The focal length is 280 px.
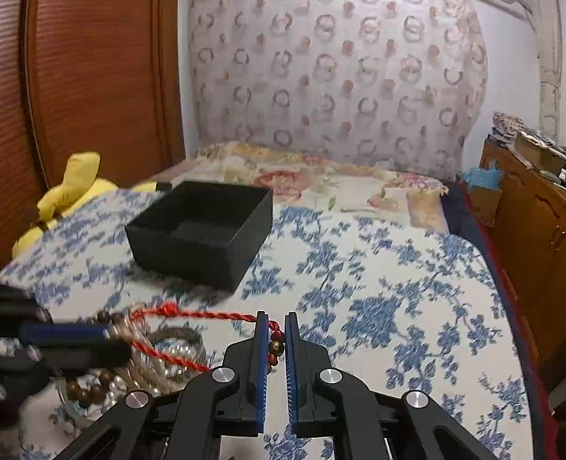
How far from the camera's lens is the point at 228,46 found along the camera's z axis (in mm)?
1827

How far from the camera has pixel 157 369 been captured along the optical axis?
165mm

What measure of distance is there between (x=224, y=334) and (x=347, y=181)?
1124mm

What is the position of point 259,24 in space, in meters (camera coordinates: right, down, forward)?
(-0.168, -1.582, 1.690)

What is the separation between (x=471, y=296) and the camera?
0.25m

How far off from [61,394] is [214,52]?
7.792 ft

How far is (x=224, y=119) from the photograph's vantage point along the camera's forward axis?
2.17 metres

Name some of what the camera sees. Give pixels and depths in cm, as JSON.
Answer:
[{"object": "bed", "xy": [391, 273], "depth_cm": 28.9}]

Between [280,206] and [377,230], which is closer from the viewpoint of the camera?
[377,230]

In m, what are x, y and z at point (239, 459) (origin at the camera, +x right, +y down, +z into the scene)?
(-0.027, 0.146, 0.131)

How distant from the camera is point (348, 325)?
23.0 centimetres

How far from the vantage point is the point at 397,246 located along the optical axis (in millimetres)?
331

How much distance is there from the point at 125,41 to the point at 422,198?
4.896 ft

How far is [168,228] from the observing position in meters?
0.34

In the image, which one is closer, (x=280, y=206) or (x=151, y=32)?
(x=280, y=206)

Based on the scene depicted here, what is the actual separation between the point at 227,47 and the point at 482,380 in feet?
7.81

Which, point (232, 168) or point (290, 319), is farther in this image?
point (232, 168)

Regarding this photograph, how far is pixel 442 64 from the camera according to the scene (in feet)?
4.85
